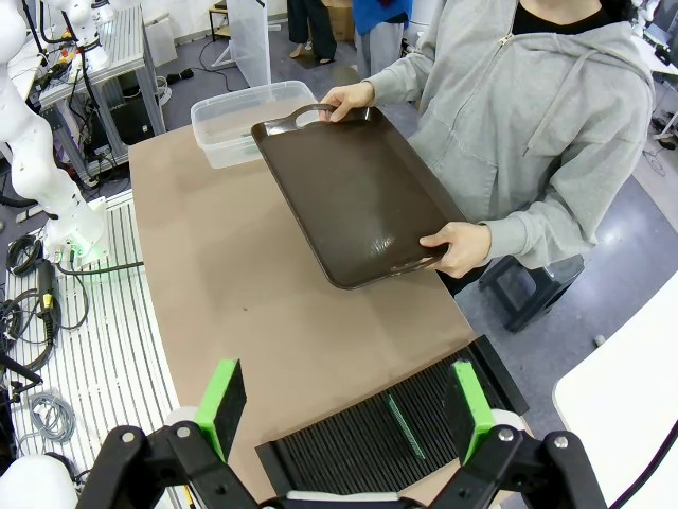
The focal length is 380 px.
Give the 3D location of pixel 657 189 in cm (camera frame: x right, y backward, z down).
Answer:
(271.1, -236.1, -65.7)

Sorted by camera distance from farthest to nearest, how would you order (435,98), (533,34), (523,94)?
(435,98)
(523,94)
(533,34)

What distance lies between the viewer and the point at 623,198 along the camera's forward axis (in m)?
2.248

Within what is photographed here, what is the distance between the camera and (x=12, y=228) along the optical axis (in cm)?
181.6

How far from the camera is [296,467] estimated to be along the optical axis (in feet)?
1.921

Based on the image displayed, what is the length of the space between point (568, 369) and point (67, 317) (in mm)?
2051

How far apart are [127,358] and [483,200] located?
87.0cm

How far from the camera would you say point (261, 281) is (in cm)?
78.0

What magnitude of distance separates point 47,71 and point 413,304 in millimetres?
2109

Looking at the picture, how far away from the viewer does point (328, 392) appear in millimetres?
674

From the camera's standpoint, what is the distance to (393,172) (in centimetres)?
72.5

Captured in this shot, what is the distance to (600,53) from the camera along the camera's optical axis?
1.297ft

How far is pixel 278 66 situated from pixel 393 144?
2307 millimetres

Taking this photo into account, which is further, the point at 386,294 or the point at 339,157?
the point at 386,294

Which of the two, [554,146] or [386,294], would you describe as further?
[386,294]

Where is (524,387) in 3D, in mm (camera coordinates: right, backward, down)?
(860, -1551, 559)

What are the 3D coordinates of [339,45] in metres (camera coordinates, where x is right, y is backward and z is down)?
(0.006, -2.814, -1.855)

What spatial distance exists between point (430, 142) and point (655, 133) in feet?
12.964

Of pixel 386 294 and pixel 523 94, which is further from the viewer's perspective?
pixel 386 294

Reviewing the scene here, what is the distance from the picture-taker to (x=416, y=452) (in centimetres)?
59.0

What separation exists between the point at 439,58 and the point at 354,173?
0.282 meters

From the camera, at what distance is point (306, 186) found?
67.3 cm

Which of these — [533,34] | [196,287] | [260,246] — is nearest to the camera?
[533,34]
